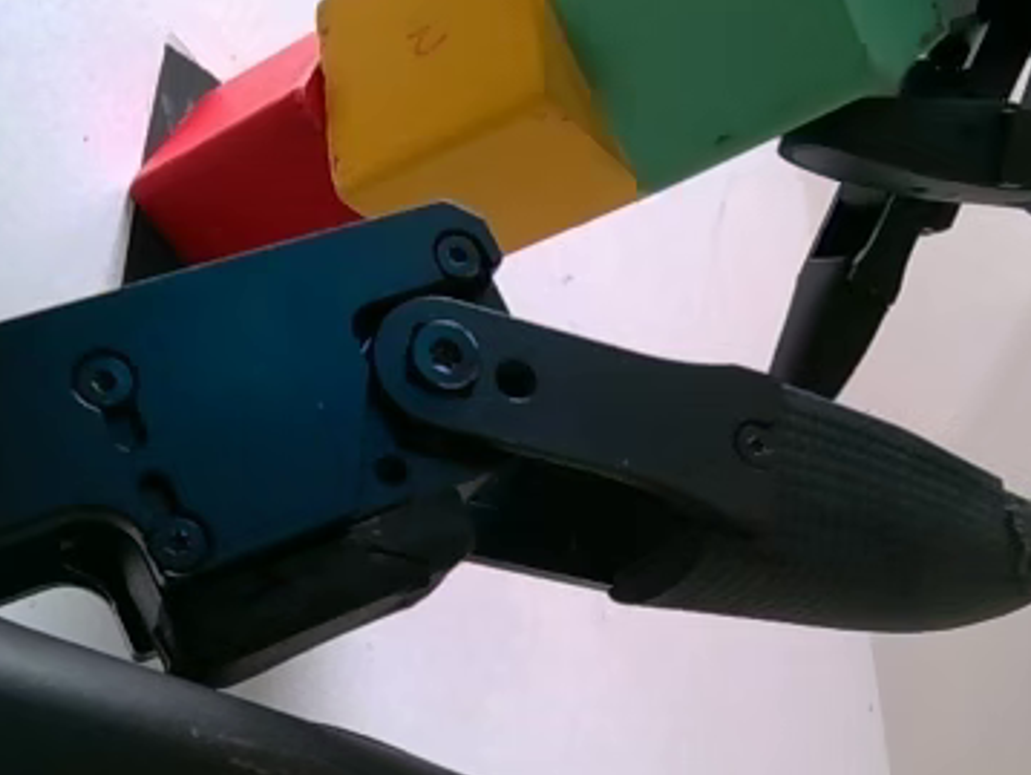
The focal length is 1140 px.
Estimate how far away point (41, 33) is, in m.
0.231
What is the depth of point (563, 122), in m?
0.191
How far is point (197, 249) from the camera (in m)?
0.248
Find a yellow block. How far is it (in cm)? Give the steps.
Pixel: (456, 90)
Opposite edges: (328, 125), (568, 51)
Apparent span = sqrt((568 - 328)**2 + (125 - 51)**2) = 251 px
Real span ~ 4.7 cm
Distance = focal length * real span / apparent span = 1140 * 4.7 / 251 = 21.3 cm
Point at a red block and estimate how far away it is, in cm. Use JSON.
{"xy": [240, 182], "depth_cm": 23.3}
